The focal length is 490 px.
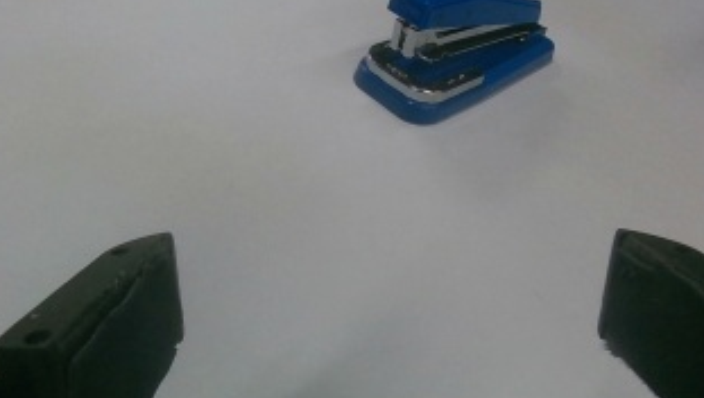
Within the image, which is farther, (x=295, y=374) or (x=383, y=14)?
(x=383, y=14)

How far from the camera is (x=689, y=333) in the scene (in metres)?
0.073

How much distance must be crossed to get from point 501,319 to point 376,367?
0.168 feet

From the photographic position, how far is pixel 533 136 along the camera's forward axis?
0.857 feet

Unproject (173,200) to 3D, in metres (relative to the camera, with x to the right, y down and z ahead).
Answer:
(-0.072, 0.001, 0.197)

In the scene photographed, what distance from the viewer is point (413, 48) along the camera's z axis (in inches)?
9.56

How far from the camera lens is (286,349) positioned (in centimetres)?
15.8

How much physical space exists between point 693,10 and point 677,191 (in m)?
0.264

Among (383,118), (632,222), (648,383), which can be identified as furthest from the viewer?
(383,118)

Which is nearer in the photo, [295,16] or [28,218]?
[28,218]

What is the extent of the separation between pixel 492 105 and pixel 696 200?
0.110 m

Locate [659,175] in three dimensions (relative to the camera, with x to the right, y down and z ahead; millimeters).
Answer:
(156, -12, 252)

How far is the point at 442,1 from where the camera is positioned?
232mm

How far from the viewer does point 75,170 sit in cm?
20.1

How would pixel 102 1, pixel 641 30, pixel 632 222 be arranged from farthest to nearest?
pixel 641 30
pixel 102 1
pixel 632 222

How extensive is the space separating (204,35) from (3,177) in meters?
0.141

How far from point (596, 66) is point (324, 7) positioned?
0.183 meters

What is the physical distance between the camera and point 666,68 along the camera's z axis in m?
0.339

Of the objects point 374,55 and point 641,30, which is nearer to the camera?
point 374,55

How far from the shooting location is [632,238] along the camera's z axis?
0.086 meters

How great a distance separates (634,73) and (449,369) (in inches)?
10.46

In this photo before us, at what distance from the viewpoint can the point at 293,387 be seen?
0.149 m

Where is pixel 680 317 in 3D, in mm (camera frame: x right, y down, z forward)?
(50, 18, 74)
